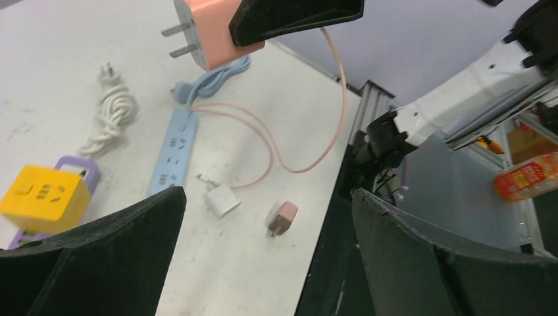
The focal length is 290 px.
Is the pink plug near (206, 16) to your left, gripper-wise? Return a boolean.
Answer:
true
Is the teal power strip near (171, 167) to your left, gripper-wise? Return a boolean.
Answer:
true
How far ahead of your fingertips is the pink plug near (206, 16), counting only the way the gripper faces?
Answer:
7.2 cm
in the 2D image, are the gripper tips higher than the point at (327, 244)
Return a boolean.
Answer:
true
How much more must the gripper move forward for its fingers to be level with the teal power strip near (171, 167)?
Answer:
19.2 cm
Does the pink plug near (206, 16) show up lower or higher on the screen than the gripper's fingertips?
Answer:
higher
